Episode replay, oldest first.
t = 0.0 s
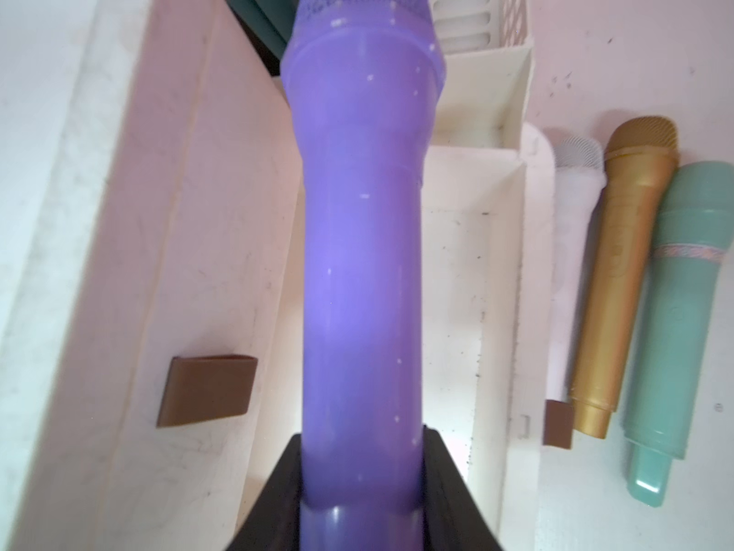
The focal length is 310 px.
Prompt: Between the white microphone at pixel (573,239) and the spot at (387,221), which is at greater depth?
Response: the white microphone at pixel (573,239)

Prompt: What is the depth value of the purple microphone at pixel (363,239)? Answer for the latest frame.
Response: 7 centimeters

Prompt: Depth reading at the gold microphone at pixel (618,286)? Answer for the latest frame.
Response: 24 centimeters

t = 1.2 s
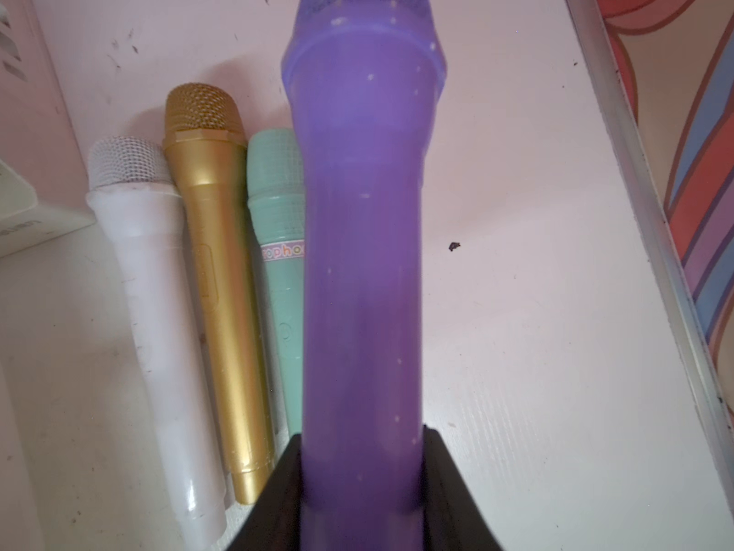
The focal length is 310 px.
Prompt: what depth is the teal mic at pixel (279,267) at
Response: 18 centimeters

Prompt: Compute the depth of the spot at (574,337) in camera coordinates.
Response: 22 centimeters

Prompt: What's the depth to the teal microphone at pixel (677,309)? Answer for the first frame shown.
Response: 23 centimeters

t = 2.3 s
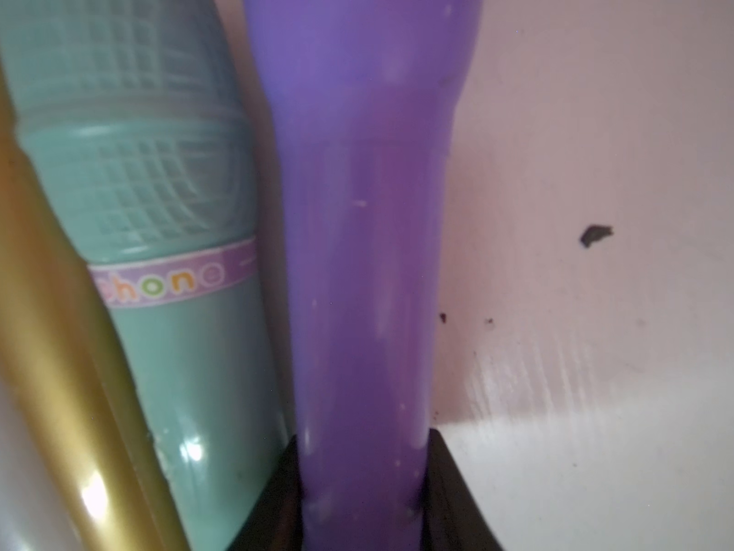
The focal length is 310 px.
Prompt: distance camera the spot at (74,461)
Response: 8 centimeters

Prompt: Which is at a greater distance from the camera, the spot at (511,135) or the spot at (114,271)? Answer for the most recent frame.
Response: the spot at (511,135)

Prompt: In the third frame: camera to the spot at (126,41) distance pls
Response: 5 centimeters

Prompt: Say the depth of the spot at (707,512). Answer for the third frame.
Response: 10 centimeters

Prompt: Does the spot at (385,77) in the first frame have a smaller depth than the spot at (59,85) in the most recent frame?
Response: no

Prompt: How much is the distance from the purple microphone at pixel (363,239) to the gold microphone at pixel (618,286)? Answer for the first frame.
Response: 26 centimeters

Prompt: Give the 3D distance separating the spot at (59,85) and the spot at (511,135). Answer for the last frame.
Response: 10 centimeters

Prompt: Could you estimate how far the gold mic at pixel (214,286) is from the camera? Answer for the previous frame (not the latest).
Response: 18 centimeters

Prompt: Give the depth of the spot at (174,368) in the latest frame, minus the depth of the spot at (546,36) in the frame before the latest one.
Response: -16 centimeters

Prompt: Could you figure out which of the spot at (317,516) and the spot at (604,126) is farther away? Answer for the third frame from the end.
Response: the spot at (604,126)

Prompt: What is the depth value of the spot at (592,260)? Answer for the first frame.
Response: 26 centimeters

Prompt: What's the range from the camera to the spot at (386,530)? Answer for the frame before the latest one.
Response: 6 centimeters

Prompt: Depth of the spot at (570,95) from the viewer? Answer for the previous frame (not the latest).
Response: 23 centimeters

